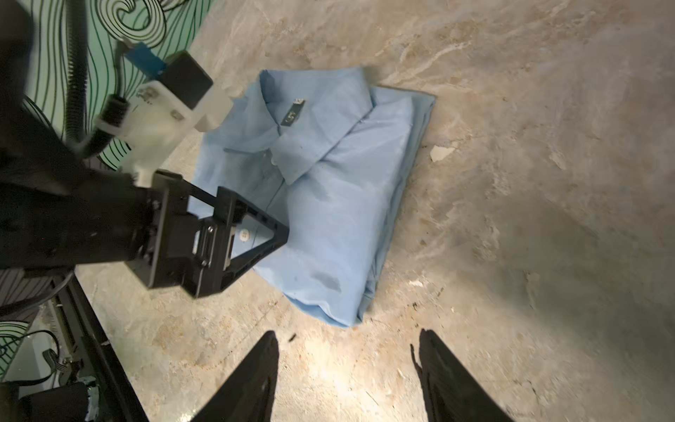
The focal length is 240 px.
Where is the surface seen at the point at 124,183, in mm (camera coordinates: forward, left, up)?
(149, 140, 15)

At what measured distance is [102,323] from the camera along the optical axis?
37.6 centimetres

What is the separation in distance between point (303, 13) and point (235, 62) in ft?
0.460

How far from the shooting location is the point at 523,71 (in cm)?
20.7

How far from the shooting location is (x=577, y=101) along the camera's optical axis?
185 millimetres

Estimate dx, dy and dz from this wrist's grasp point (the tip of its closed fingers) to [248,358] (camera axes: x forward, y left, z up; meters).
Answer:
(-0.014, 0.032, 0.003)

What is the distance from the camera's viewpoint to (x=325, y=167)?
0.719ft

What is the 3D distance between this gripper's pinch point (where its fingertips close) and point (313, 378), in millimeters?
157

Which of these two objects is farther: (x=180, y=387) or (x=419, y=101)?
(x=180, y=387)

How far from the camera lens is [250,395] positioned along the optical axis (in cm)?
7.5

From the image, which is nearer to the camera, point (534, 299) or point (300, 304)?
point (534, 299)

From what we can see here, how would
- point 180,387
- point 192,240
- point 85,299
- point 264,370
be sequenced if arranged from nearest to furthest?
point 264,370 < point 192,240 < point 180,387 < point 85,299

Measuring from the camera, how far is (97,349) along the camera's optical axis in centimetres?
36.2

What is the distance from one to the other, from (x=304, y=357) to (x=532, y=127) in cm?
27.4

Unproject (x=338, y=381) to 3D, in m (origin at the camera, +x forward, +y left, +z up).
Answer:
(0.206, 0.007, -0.142)

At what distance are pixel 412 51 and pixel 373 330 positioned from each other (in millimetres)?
271

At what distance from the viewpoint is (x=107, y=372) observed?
0.339 meters

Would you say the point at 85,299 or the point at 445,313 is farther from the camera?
the point at 85,299

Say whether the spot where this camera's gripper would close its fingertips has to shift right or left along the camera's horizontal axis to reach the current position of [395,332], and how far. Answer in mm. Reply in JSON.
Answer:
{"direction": "right", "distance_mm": 42}

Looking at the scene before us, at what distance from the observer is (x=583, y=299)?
0.156 meters

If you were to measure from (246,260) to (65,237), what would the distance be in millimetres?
94

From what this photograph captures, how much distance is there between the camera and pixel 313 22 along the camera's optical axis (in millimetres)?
344

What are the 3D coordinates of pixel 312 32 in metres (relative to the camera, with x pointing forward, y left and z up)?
(0.339, 0.049, 0.236)

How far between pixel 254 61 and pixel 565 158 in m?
0.419

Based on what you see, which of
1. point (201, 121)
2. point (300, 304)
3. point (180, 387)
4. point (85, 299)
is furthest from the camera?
point (85, 299)

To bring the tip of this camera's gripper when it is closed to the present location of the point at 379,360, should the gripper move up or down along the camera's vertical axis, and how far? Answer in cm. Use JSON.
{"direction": "down", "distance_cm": 6.8}

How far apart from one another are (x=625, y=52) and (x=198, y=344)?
481 mm
